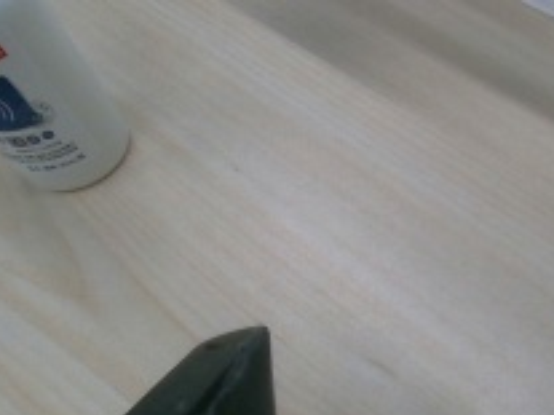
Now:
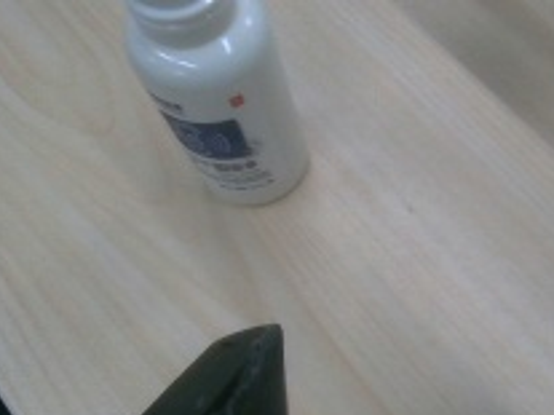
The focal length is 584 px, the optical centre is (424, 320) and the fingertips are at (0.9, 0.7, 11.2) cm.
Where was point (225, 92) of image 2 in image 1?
out of view
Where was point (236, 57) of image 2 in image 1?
out of view
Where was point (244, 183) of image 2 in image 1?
[51, 160]
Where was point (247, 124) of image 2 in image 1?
[22, 83]
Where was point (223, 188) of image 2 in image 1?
[33, 171]
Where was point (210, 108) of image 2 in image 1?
out of view
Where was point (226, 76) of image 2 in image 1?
out of view
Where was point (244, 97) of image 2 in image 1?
[6, 49]
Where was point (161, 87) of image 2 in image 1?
out of view
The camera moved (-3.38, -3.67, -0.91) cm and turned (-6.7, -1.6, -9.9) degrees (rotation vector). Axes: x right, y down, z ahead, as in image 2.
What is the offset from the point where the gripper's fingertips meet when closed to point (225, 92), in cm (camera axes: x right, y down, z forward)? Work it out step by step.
In image 1: out of view, so can't triangulate
Estimated depth ~ 12.1 cm
Right of the camera = (x - centre x) * depth / focal length = (225 - 424) * 12.1 / 584 = -4.1 cm
Down from the camera = (y - centre y) * depth / focal length = (92 - 320) * 12.1 / 584 = -4.7 cm
From the fingertips = (right, down, depth) - fingertips = (-4.1, -4.7, 12.1) - (0.9, 0.7, 11.2) = (-5.0, -5.4, 0.9) cm
Between the fingers? no
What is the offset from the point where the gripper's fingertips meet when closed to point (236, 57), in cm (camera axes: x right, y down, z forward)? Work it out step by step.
In image 1: out of view, so can't triangulate
Estimated depth ~ 11.8 cm
Right of the camera = (x - centre x) * depth / focal length = (236 - 424) * 11.8 / 584 = -3.8 cm
Down from the camera = (y - centre y) * depth / focal length = (57 - 320) * 11.8 / 584 = -5.3 cm
From the fingertips = (right, down, depth) - fingertips = (-3.8, -5.3, 11.8) - (0.9, 0.7, 11.2) = (-4.7, -6.0, 0.6) cm
Between the fingers? no
